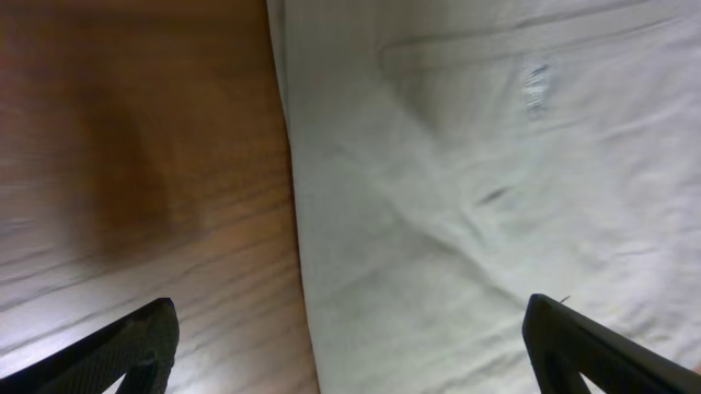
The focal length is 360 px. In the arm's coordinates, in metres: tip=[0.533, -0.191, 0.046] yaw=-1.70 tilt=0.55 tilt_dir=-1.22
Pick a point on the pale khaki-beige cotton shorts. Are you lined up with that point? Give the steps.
Pale khaki-beige cotton shorts: at (494, 219)
Going straight down, the gripper lands at: (285, 263)
Error right in the picture ~ 0.098 m
Error up in the picture ~ 0.011 m
Picture right, in the arm's axes = (cos(yaw), sin(yaw)) = (cos(-1.70), sin(-1.70)) = (-0.129, -0.992)
Picture up, in the arm's axes = (-sin(yaw), cos(yaw)) = (0.992, -0.129)
Move = error right * picture right + error up * picture up = 0.098 * (-0.129, -0.992) + 0.011 * (0.992, -0.129) = (-0.002, -0.099) m
New position = tip + move = (0.533, -0.191) + (-0.002, -0.099) = (0.531, -0.290) m
Length of the move = sqrt((-0.002)**2 + (-0.099)**2) = 0.099 m
Lined up (within 0.02 m)? 0.099 >= 0.02, so no
